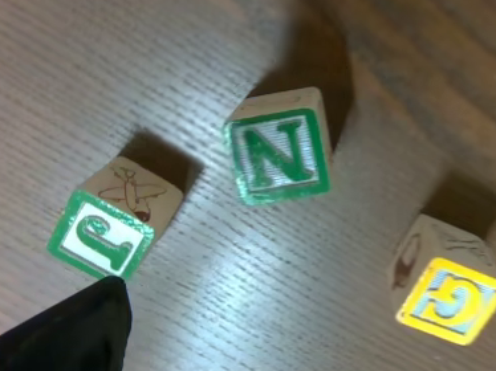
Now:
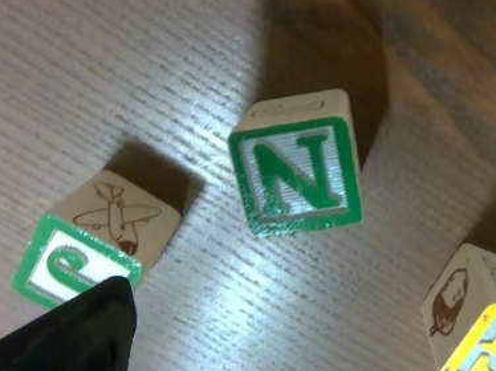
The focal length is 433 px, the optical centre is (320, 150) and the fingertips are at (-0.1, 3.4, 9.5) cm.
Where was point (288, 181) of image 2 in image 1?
[271, 160]
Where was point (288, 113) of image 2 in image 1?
[270, 106]
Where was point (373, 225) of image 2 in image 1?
[343, 201]
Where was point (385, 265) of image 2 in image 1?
[354, 234]
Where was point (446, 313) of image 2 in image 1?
[403, 270]
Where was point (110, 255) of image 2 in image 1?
[128, 222]
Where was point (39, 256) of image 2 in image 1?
[70, 224]
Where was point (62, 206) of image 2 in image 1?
[87, 184]
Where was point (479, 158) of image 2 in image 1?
[429, 143]
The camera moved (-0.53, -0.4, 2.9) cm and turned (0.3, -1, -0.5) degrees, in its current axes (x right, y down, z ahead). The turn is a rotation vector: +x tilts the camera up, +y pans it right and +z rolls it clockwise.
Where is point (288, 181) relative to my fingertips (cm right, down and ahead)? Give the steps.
Match in image 1: (271, 160)
Lens distortion: small
Corrected for the turn = (271, 160) rotated by (-0.3, 1, 0.5) degrees = (279, 162)
Shift in y = 162 − 181 = -19 px
Pixels from centre = 162 − 150 = 12 px
Depth = (focal length × move down − pixels from centre × move ahead) / shift = (433 × (-0.4) − 12 × 2.9) / (-19) = (-173.2 − 34.8) / (-19) = -208 / (-19) = 10.9 cm
Right of the camera = (x − centre x) × depth / focal length = (288 − 320) × 10.9 / 433 = -0.8 cm
Down from the camera = (y − centre y) × depth / focal length = (181 − 150) × 10.9 / 433 = 0.8 cm
From the fingertips = (right, down, depth) − fingertips = (-0.8, 0.8, 10.9) − (-0.1, 3.4, 9.5) = (-0.7, -2.6, 1.4) cm
Between the fingers? no
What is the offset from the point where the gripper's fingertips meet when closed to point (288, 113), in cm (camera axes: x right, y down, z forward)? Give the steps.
Match in image 1: (270, 106)
Lens distortion: small
Corrected for the turn = (270, 106) rotated by (-0.3, 1, 0.5) degrees = (278, 108)
Shift in x = 278 − 288 = -10 px
Pixels from centre = 278 − 320 = -42 px
Depth = (focal length × move right − pixels from centre × move ahead) / shift = (433 × (-0.53) − (-42) × 2.9) / (-10) = (-229.49 − (-121.8)) / (-10) = -107.69 / (-10) = 10.8 cm
Right of the camera = (x − centre x) × depth / focal length = (288 − 320) × 10.8 / 433 = -0.8 cm
Down from the camera = (y − centre y) × depth / focal length = (113 − 150) × 10.8 / 433 = -0.9 cm
From the fingertips = (right, down, depth) − fingertips = (-0.8, -0.9, 10.8) − (-0.1, 3.4, 9.5) = (-0.7, -4.3, 1.3) cm
Between the fingers? no
